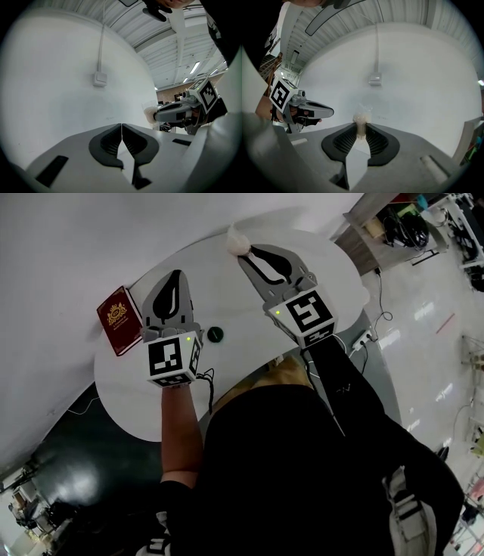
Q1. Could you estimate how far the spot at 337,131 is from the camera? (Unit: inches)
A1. 2.5 inches

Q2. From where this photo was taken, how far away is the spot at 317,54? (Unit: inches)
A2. 47.6 inches

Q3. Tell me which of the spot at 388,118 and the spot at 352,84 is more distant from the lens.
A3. the spot at 352,84

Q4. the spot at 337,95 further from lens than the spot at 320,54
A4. no

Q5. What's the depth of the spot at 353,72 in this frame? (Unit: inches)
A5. 19.9 inches

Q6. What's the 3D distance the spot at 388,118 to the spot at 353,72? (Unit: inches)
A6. 18.7 inches

